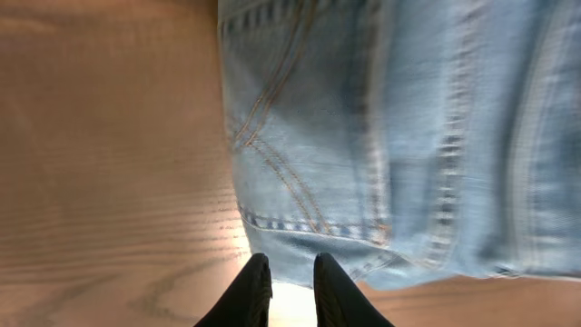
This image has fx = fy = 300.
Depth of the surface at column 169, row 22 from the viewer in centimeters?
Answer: 18.9cm.
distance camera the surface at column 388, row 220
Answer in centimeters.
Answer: 17.2cm.
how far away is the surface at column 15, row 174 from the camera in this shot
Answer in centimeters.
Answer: 20.4cm.
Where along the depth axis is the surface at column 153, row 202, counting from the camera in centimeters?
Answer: 22.2cm.
